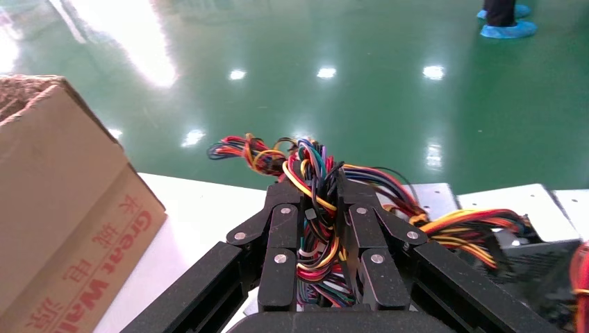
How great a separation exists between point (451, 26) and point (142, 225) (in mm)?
2768

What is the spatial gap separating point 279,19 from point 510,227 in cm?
299.8

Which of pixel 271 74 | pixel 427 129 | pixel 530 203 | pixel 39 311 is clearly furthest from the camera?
pixel 271 74

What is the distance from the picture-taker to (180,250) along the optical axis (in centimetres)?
52.3

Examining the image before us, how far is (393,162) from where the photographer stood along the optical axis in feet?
5.343

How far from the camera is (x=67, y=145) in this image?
1.213 ft

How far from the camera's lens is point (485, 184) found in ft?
4.797

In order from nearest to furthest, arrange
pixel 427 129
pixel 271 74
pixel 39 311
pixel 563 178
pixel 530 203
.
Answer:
pixel 530 203 → pixel 39 311 → pixel 563 178 → pixel 427 129 → pixel 271 74

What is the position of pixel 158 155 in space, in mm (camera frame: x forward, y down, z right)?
(1872, -86, -855)

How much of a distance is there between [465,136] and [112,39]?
3.301 meters

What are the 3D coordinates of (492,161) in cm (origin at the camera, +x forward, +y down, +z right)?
(153.8, -4.3, 99.9)

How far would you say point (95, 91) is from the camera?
2413 millimetres

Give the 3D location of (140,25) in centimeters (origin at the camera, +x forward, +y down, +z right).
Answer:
(315.3, -151.7, -163.8)

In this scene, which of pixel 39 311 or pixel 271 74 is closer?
pixel 39 311

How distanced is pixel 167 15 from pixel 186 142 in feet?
6.844

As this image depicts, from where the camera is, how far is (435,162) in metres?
1.587

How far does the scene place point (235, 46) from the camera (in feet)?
8.613

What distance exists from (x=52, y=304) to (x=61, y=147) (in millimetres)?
199

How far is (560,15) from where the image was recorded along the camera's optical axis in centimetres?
233.0

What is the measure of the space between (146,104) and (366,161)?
5.430 ft

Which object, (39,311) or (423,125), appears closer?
(39,311)

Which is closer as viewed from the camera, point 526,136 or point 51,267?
point 51,267

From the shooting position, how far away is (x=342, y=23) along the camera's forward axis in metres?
2.678
